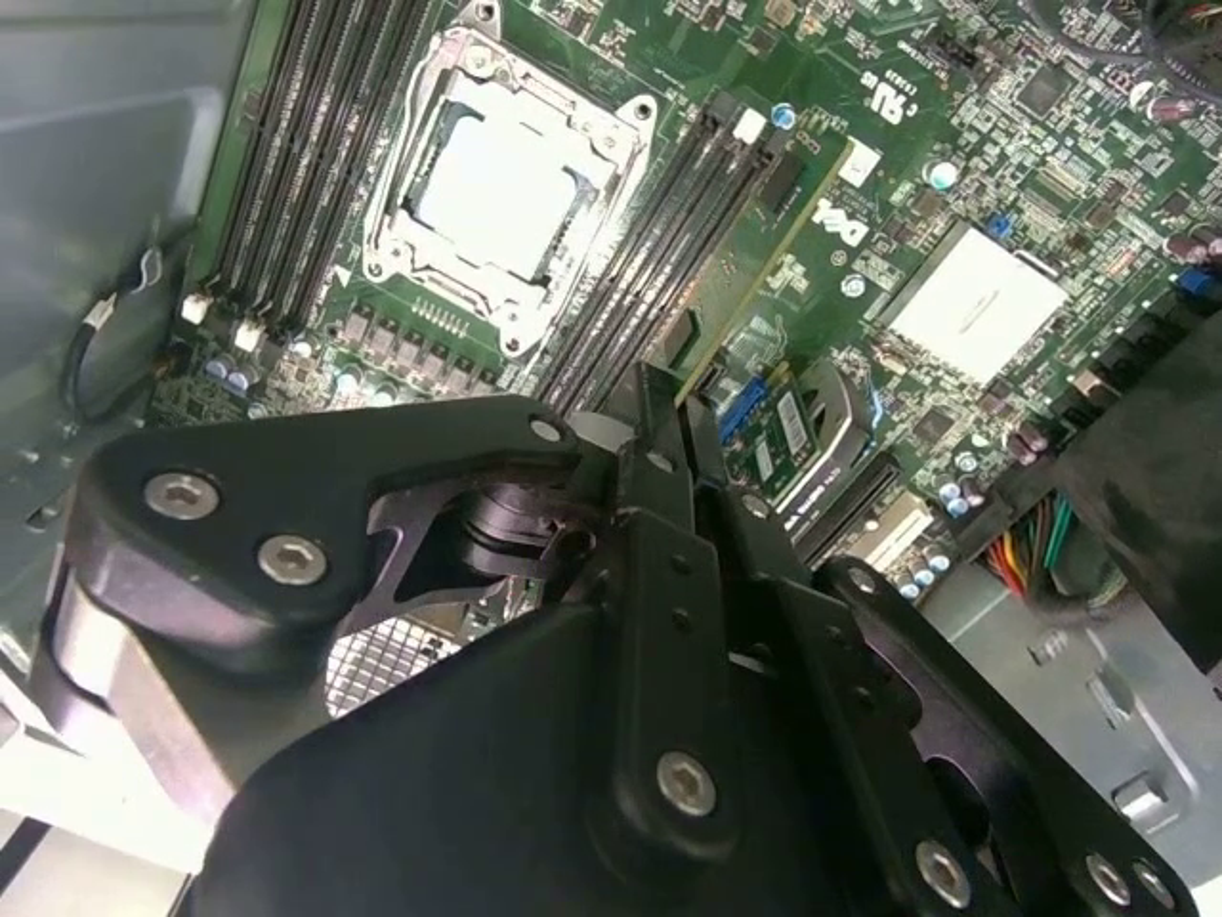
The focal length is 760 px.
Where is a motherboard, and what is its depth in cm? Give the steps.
Position in the image: (884, 224)
Opposite edges: (228, 121), (1130, 329)
Span in the image = √((1130 − 228)² + (329 − 121)²) = 926 px
Real span ≈ 31.8 cm
Distance = focal length × real span / span in the image = 760 × 31.8 / 926 = 26.1 cm
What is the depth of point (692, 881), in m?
0.060
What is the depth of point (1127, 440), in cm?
24.2
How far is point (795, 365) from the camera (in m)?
0.281
